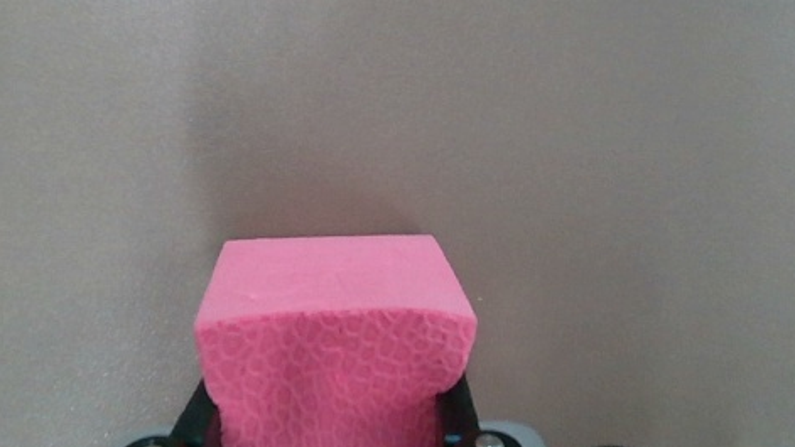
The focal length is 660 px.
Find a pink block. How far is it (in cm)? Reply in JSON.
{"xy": [331, 341], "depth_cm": 13.2}
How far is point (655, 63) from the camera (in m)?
0.192
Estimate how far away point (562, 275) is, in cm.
19.7
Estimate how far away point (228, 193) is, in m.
0.185
